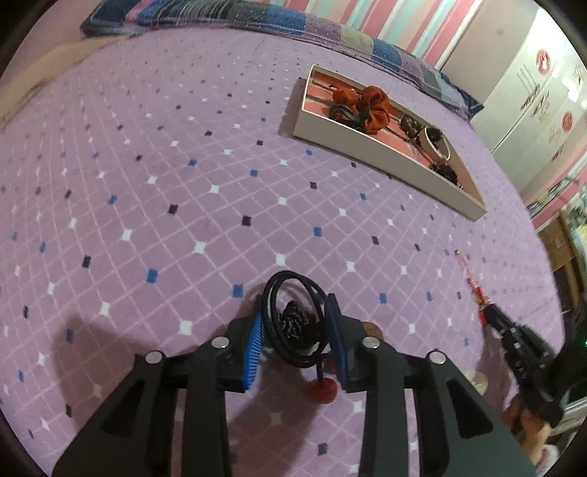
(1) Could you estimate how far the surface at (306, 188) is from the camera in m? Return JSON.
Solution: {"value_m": 0.195}
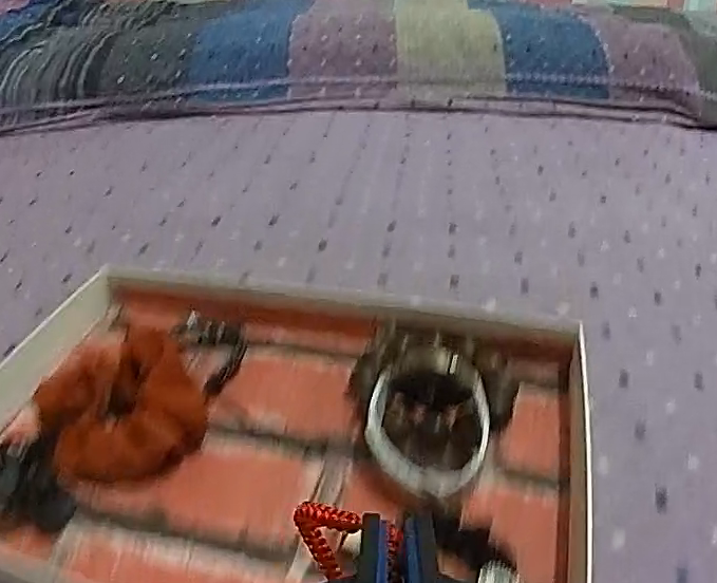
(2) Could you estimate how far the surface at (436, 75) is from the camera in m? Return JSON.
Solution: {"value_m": 0.957}
